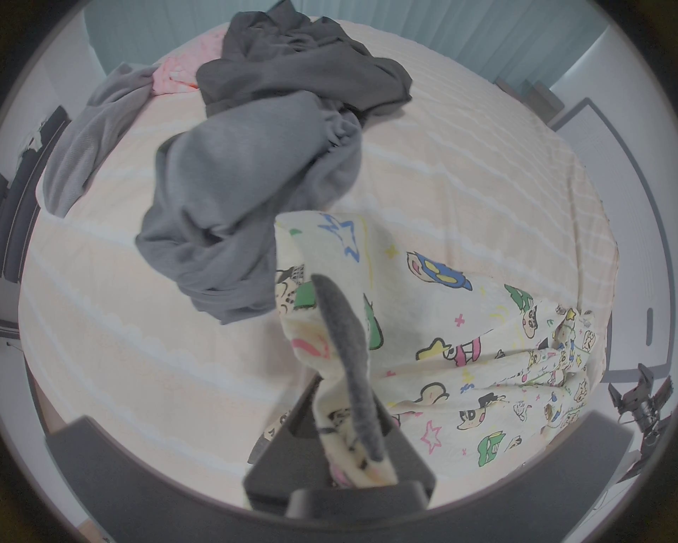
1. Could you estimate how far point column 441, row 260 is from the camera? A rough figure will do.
I'd say 6 in.
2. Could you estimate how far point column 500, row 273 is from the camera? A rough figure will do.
I'd say 6 in.
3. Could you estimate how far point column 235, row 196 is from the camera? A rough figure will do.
I'd say 3 in.
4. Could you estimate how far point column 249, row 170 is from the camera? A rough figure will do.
I'd say 3 in.
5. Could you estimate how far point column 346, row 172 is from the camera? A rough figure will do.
I'd say 5 in.
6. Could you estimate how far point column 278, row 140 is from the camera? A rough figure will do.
I'd say 3 in.
